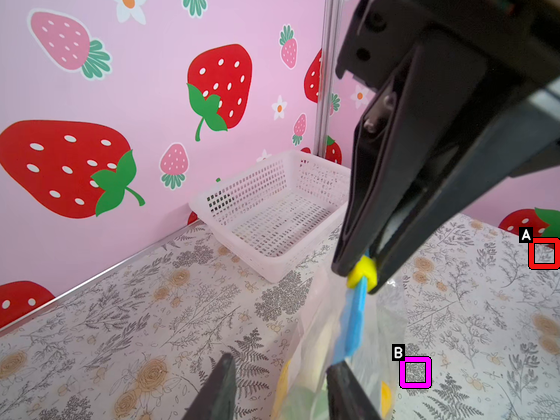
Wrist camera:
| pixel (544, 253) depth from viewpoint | 21.8 inches |
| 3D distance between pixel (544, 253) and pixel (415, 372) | 18.0 inches |
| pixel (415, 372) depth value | 14.4 inches |
